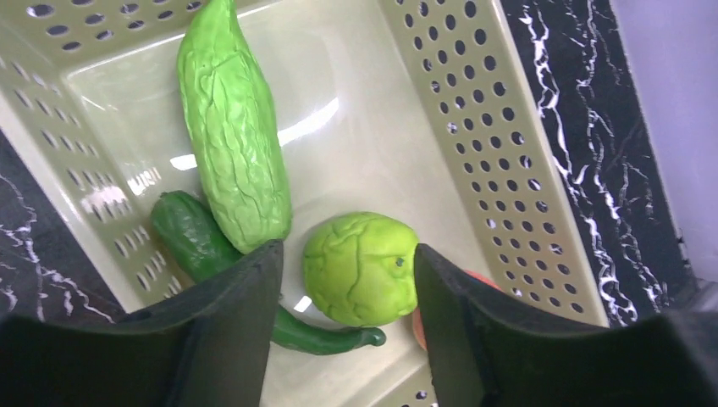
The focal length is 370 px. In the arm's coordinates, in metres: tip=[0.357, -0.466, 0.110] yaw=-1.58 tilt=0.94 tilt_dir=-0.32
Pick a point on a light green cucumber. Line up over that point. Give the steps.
Light green cucumber: at (234, 136)
Where the gripper would land: (309, 239)
Offset right in the picture ≈ -0.040 m
Offset up in the picture ≈ 0.051 m
Picture right, in the arm's axes = (cos(yaw), sin(yaw)) = (cos(-1.58), sin(-1.58)) = (-0.009, -1.000)
Picture up, in the arm's axes = (-sin(yaw), cos(yaw)) = (1.000, -0.009)
Move = offset right × picture right + offset up × picture up = -0.040 × (-0.009, -1.000) + 0.051 × (1.000, -0.009) = (0.051, 0.040) m
New position = tip + move = (0.357, -0.466) + (0.051, 0.040) = (0.408, -0.426) m
Length of the move = √(0.051² + 0.040²) = 0.065 m
Lined up before moving (within 0.02 m)? 0.065 ≥ 0.02, so no
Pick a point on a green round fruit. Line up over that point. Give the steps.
Green round fruit: at (359, 267)
Where the gripper would land: (309, 239)
Offset right in the picture ≈ 0.017 m
Offset up in the picture ≈ -0.012 m
Picture right, in the arm's axes = (cos(yaw), sin(yaw)) = (cos(-1.58), sin(-1.58)) = (-0.009, -1.000)
Picture up, in the arm's axes = (-sin(yaw), cos(yaw)) = (1.000, -0.009)
Move = offset right × picture right + offset up × picture up = 0.017 × (-0.009, -1.000) + (-0.012) × (1.000, -0.009) = (-0.012, -0.017) m
New position = tip + move = (0.357, -0.466) + (-0.012, -0.017) = (0.345, -0.483) m
Length of the move = √((-0.012)² + (-0.017)²) = 0.021 m
Lined up before moving (within 0.02 m)? 0.021 ≥ 0.02, so no
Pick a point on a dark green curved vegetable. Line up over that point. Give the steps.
Dark green curved vegetable: at (190, 238)
Where the gripper would land: (309, 239)
Offset right in the picture ≈ -0.059 m
Offset up in the picture ≈ 0.002 m
Picture right, in the arm's axes = (cos(yaw), sin(yaw)) = (cos(-1.58), sin(-1.58)) = (-0.009, -1.000)
Picture up, in the arm's axes = (-sin(yaw), cos(yaw)) = (1.000, -0.009)
Move = offset right × picture right + offset up × picture up = -0.059 × (-0.009, -1.000) + 0.002 × (1.000, -0.009) = (0.003, 0.059) m
New position = tip + move = (0.357, -0.466) + (0.003, 0.059) = (0.360, -0.407) m
Length of the move = √(0.003² + 0.059²) = 0.059 m
Lined up before moving (within 0.02 m)? 0.059 ≥ 0.02, so no
